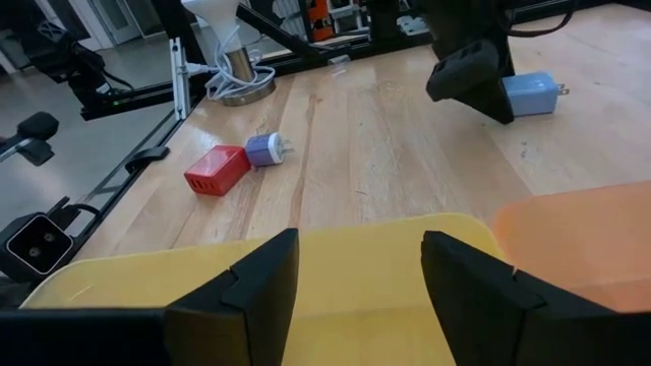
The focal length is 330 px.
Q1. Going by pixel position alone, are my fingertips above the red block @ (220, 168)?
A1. No.

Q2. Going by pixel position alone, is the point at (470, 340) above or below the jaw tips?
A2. The point at (470, 340) appears below the jaw tips in the image.

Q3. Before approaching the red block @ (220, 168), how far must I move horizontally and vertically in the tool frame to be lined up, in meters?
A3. The sideways and vertical offset from the gripper's axis to the red block @ (220, 168) is 0.121 meters to the left and 0.046 meters down.

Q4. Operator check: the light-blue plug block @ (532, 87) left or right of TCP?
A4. From what I can see, right.

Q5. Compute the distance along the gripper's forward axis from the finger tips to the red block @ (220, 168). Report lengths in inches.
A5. Something like 8.8 inches.

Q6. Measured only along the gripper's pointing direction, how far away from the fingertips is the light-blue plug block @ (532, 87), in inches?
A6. It's 9.4 inches.

